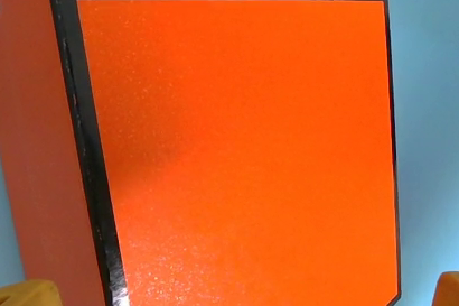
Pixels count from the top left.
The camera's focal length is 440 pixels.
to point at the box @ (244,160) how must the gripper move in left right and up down Slide 0.0 cm right and 0.7 cm up.
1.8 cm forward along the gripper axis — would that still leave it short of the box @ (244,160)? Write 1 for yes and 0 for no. 1
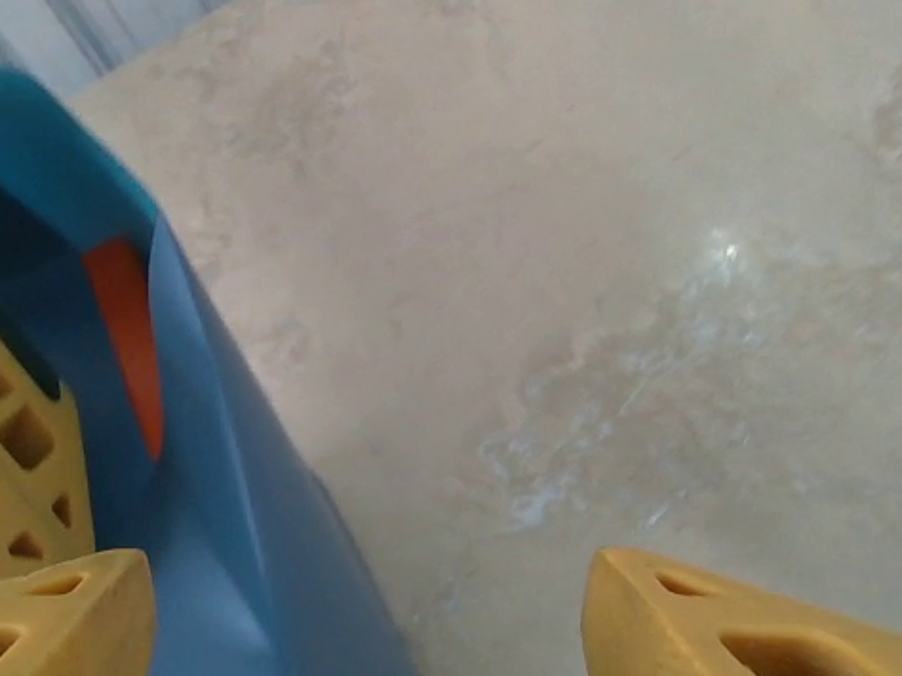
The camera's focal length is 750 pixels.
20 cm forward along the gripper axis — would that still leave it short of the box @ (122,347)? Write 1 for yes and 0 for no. 0
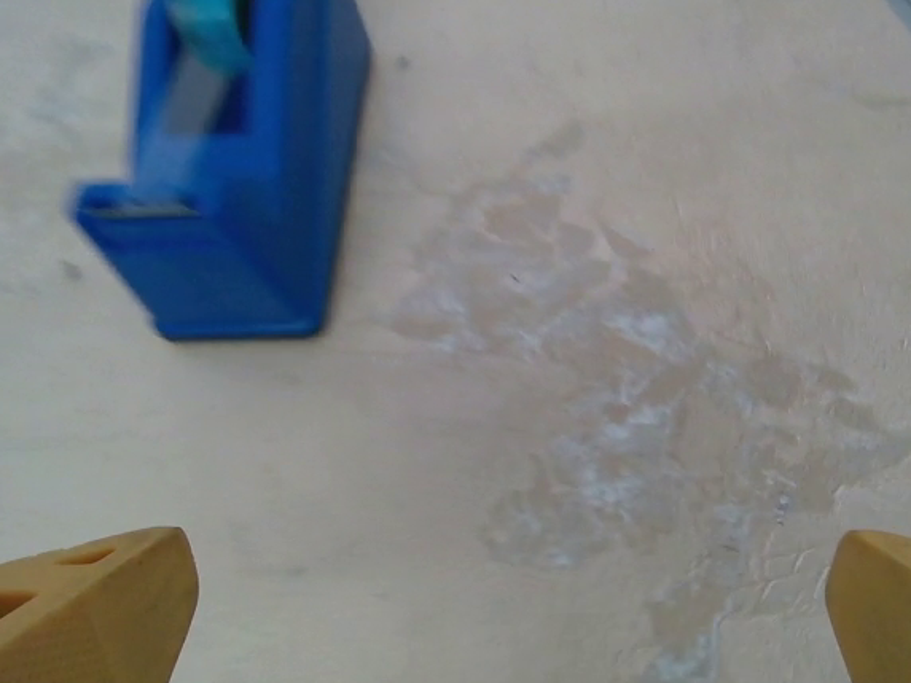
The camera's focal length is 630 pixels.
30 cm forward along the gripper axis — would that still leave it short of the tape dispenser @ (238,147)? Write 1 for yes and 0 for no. 0
